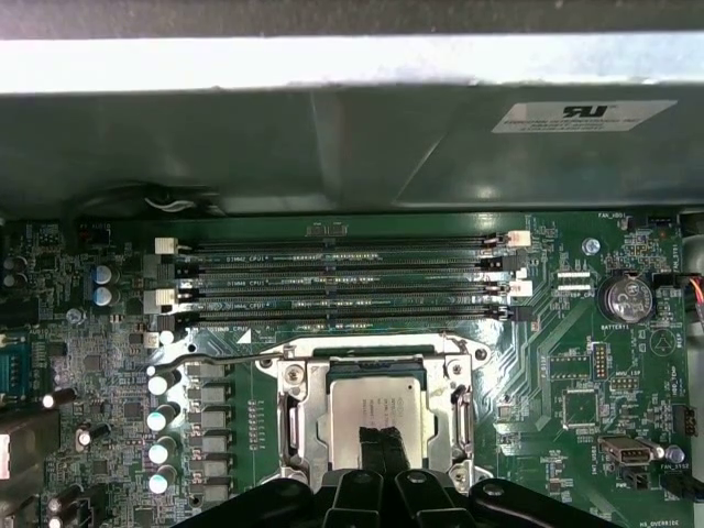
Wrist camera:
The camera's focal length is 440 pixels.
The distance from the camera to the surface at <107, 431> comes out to 18.5 cm.
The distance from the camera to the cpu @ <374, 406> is 18.2 cm.
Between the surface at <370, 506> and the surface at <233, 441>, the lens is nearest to the surface at <370, 506>.
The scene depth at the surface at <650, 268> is 19.6 cm.
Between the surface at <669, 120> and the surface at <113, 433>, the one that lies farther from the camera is the surface at <113, 433>.
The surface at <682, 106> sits 8.1 cm from the camera.
